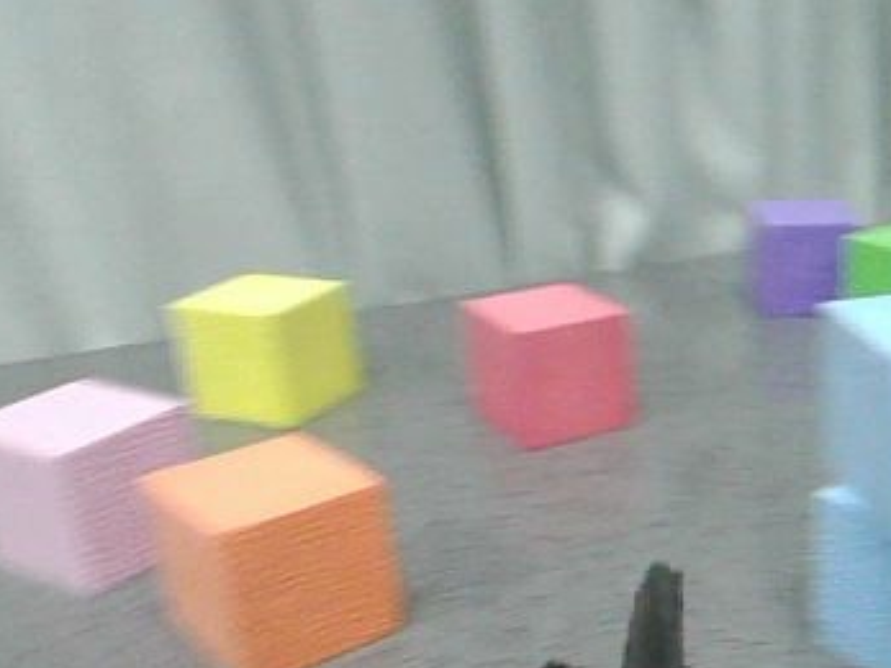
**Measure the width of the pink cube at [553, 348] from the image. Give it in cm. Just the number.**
8.4

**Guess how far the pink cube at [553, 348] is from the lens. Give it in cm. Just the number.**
58.9

